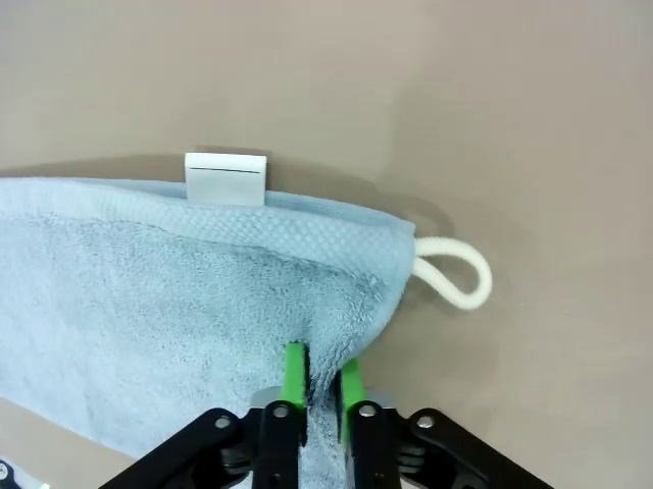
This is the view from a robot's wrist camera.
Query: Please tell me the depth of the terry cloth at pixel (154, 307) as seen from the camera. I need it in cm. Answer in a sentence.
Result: The terry cloth at pixel (154, 307) lies at roughly 14.1 cm from the camera.
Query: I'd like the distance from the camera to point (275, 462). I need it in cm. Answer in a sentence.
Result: The estimated depth of point (275, 462) from the camera is 7.6 cm.
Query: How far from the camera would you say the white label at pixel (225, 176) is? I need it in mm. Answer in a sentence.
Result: From the lens, the white label at pixel (225, 176) is about 128 mm away.
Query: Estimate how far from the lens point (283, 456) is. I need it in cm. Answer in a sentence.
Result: Relative to the camera, point (283, 456) sits at a depth of 7.8 cm.
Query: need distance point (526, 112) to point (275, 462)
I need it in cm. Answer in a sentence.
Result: The estimated distance from point (275, 462) to point (526, 112) is 13.0 cm.
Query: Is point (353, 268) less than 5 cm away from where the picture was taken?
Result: no
